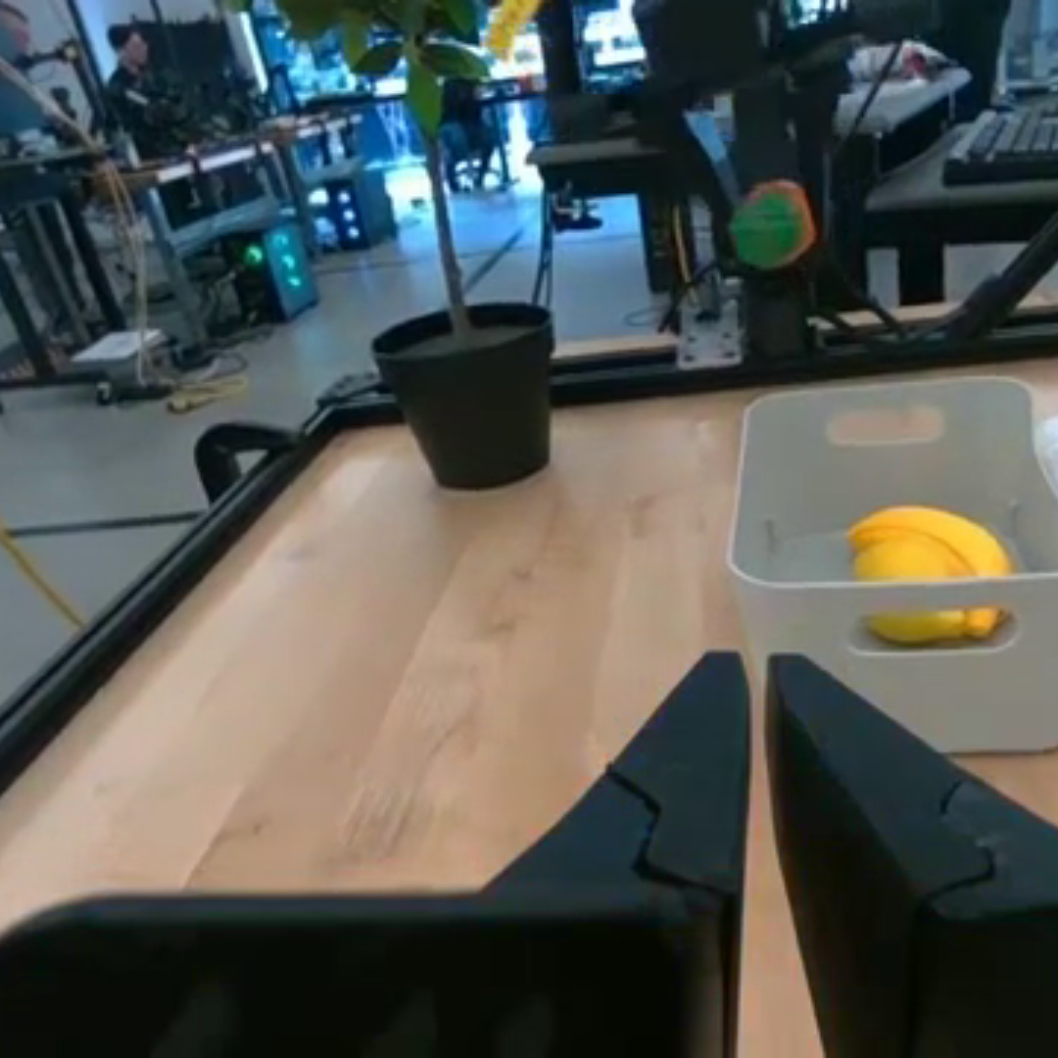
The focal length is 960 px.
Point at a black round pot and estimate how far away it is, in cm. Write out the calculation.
Location: (468, 386)
Edge pixels: (405, 410), (546, 385)
Span in the image = sqrt((546 - 405)^2 + (410 - 385)^2) = 143 px
Physical span: about 9.2 cm
Depth = focal length * physical span / span in the image = 960 * 9.2 / 143 = 61.8 cm
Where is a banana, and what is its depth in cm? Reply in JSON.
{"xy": [971, 553], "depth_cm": 41.4}
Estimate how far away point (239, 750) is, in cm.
41.4
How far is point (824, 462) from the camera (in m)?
0.488
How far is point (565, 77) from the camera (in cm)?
118.2
